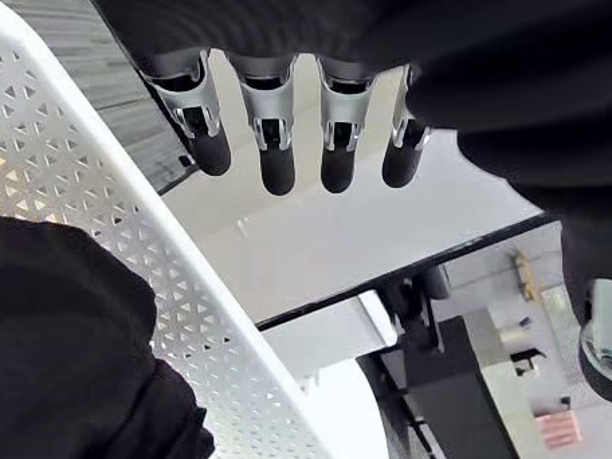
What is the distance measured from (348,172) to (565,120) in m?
0.103

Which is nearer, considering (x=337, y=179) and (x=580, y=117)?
(x=580, y=117)

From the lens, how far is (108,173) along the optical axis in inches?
9.11

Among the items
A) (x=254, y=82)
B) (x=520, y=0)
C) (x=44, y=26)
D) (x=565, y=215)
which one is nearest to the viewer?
(x=520, y=0)

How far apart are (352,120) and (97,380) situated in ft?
0.425

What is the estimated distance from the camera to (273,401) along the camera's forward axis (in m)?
0.277

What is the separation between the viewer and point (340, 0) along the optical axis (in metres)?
0.076

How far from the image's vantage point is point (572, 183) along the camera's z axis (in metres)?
0.079

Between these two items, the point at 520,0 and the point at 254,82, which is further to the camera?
the point at 254,82

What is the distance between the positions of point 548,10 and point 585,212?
0.047 meters

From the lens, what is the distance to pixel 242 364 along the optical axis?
0.270 m

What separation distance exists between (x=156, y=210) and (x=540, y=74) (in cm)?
21.5

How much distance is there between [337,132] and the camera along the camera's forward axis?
0.494 ft

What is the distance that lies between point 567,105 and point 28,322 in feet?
0.542

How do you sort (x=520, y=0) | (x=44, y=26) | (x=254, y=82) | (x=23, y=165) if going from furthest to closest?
(x=44, y=26) → (x=23, y=165) → (x=254, y=82) → (x=520, y=0)

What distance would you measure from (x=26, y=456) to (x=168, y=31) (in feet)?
0.411

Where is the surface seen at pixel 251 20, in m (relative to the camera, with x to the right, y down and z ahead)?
(-0.011, -0.042, 0.086)

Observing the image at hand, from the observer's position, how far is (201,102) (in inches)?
5.45

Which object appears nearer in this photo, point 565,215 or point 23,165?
point 565,215

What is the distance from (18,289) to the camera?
149mm

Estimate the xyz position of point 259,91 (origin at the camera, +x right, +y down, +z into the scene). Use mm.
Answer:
(-15, -46, 142)

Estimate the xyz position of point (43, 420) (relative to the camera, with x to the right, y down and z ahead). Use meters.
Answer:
(-0.080, 0.059, 0.135)

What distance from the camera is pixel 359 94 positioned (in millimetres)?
133
